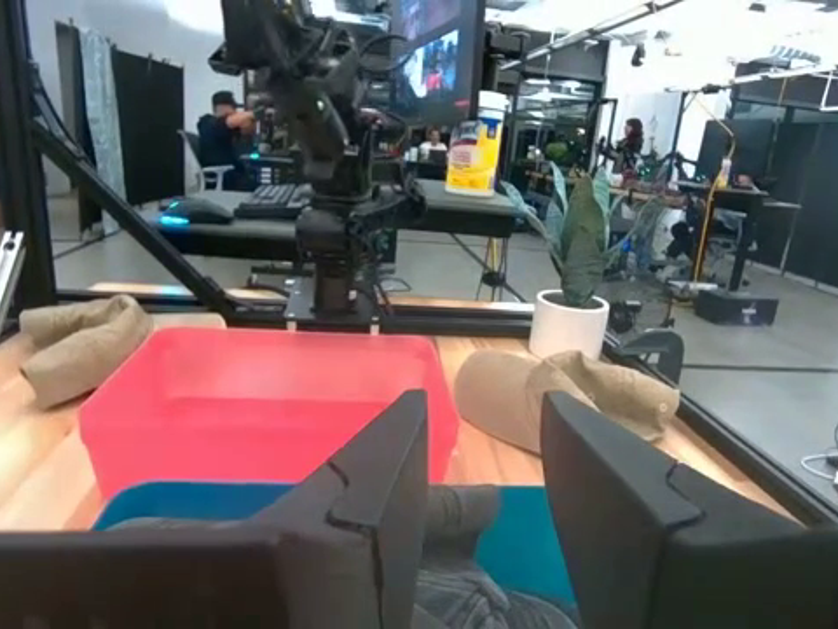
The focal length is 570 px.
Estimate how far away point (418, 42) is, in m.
1.229
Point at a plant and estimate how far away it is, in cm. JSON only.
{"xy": [571, 229], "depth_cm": 66.7}
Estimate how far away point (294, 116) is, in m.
0.588
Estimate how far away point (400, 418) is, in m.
0.089
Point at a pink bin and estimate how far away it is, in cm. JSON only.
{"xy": [229, 404], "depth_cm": 53.1}
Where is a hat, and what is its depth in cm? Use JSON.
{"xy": [505, 381], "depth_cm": 56.1}
